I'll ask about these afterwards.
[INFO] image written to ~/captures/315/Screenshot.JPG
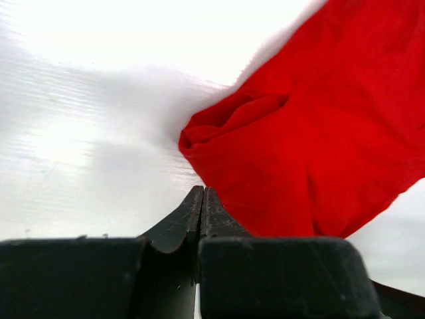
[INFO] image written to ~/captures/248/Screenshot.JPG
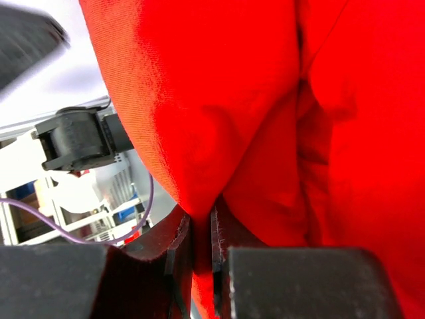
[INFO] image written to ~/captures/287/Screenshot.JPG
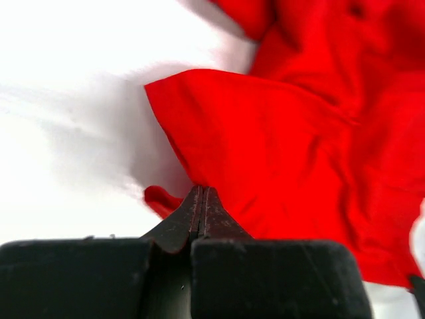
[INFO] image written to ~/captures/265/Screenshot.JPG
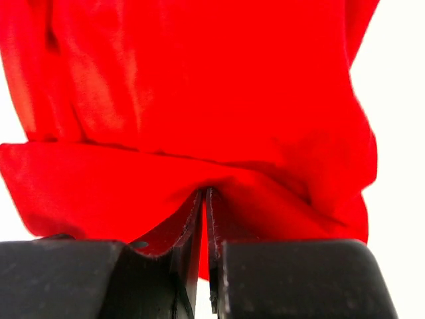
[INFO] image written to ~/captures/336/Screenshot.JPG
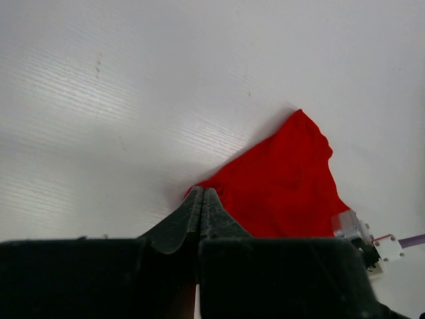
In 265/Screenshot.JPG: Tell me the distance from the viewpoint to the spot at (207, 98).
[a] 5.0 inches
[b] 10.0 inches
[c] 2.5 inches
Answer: [a]
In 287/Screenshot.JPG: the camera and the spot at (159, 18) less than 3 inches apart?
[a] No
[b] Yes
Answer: [a]
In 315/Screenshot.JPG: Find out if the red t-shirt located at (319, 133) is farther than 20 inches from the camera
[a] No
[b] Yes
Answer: [a]
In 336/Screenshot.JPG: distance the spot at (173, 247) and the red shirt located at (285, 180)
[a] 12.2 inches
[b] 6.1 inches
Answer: [a]
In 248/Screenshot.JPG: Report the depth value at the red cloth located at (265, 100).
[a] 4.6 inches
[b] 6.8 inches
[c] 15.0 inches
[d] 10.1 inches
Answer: [a]
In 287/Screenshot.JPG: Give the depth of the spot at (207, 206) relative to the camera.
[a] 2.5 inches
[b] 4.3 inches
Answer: [b]
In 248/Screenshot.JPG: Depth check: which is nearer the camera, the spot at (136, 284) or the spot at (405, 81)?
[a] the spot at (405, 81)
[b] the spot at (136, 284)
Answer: [b]
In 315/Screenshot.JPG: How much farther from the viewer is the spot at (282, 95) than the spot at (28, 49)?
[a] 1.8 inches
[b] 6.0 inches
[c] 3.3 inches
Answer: [a]
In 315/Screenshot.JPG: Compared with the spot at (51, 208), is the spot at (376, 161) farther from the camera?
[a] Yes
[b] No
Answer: [a]
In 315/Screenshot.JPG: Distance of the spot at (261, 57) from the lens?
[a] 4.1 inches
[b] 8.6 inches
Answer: [b]
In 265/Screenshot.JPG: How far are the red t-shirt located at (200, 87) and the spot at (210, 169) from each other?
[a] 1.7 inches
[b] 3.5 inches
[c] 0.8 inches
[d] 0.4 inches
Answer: [a]
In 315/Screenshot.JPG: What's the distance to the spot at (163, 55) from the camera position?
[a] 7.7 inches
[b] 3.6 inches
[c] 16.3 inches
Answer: [a]
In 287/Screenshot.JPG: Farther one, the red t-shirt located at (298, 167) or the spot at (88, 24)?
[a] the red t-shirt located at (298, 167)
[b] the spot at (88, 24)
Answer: [a]
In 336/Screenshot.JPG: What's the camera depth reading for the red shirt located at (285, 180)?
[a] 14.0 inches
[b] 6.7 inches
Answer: [a]
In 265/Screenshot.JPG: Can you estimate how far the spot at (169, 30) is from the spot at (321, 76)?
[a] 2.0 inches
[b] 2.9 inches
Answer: [b]
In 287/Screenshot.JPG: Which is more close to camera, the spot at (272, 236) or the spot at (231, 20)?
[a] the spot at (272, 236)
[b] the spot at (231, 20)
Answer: [b]
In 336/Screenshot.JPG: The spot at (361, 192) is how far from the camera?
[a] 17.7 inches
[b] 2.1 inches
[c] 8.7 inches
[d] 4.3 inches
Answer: [a]
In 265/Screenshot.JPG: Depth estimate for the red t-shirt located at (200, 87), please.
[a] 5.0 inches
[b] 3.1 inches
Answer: [a]
